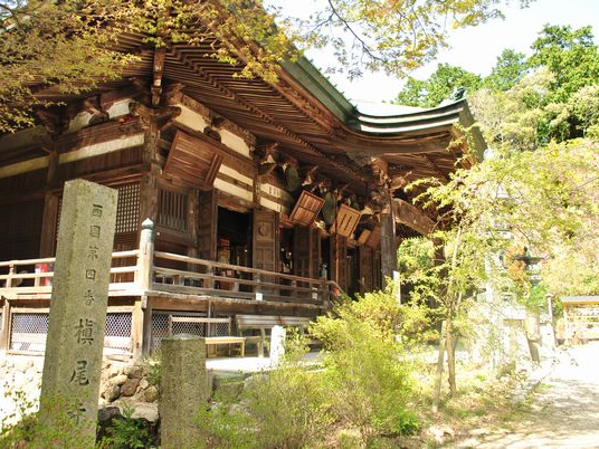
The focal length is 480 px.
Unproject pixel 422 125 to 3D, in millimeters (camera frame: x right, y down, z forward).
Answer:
(2420, -1941, 9433)

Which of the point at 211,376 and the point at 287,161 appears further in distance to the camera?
the point at 287,161

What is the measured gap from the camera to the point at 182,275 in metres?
8.00

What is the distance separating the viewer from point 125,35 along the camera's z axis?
7040mm

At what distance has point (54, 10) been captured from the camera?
5918 mm

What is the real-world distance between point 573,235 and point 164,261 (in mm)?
7401

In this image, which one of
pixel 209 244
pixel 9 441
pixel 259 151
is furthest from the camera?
pixel 259 151

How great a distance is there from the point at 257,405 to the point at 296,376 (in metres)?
0.49

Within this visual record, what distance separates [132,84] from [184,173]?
196 cm

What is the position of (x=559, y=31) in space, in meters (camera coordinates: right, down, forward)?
(19.92, -14.79, 37.16)

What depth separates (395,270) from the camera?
402 inches

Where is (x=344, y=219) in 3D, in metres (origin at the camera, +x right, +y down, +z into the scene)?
(1.44, -0.16, 15.31)

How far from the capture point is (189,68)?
8133 mm

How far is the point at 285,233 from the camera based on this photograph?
15.1m

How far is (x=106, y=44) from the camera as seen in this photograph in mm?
6921

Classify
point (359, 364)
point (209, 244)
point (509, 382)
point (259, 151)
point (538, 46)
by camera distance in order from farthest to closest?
point (538, 46) → point (259, 151) → point (209, 244) → point (509, 382) → point (359, 364)

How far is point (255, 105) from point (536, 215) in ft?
18.3

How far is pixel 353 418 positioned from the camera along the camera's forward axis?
508 cm

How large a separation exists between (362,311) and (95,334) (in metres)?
4.44

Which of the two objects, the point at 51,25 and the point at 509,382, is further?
the point at 509,382

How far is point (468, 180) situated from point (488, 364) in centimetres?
370

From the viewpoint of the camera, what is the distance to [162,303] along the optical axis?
7796 mm

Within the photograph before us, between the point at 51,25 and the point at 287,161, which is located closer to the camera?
the point at 51,25
